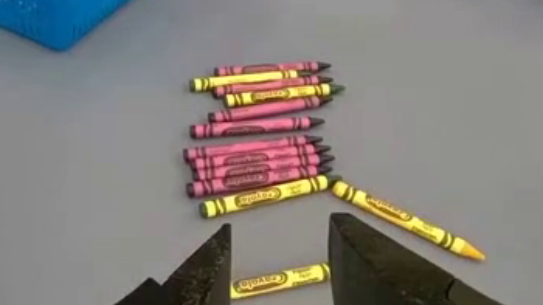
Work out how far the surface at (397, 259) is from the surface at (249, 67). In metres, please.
0.30 metres.
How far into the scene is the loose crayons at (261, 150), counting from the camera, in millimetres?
313 millimetres.
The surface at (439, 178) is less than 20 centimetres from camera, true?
Nope.
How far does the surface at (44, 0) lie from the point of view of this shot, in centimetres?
30 centimetres.
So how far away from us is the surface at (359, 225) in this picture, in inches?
4 inches.
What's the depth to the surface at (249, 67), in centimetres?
37 centimetres.
